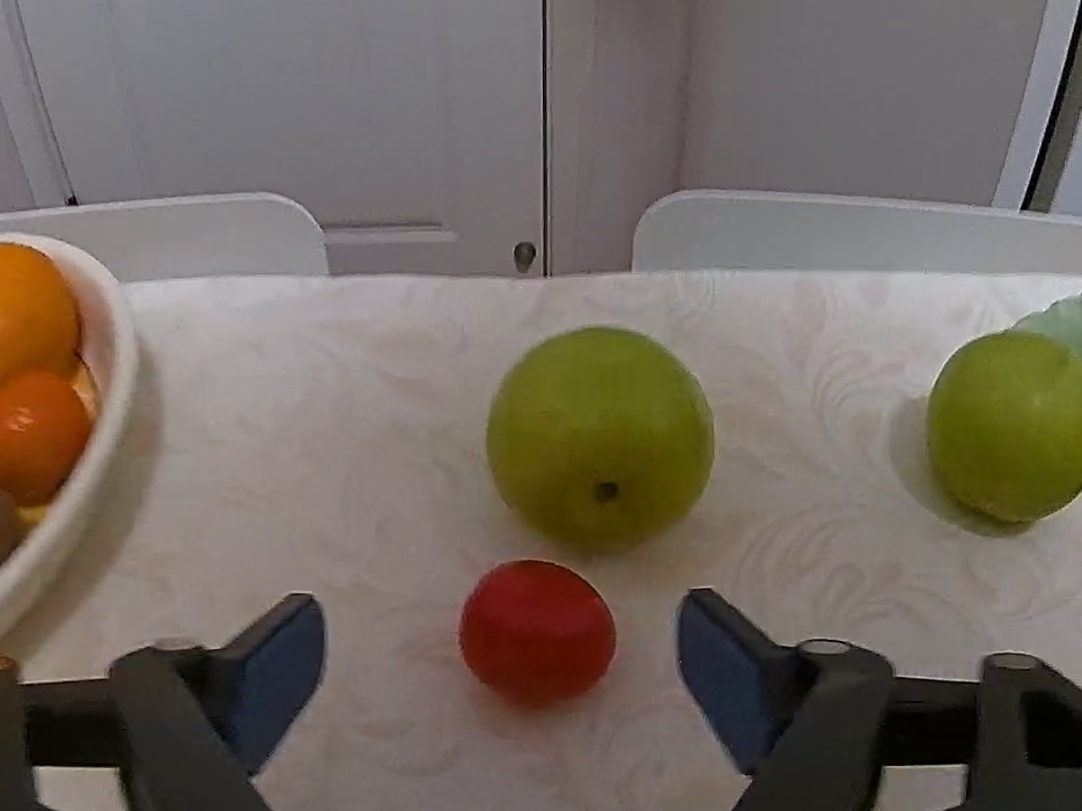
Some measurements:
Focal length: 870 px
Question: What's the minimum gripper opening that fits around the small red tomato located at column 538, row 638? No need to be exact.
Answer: 3 cm

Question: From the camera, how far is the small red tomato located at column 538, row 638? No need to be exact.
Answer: 17 cm

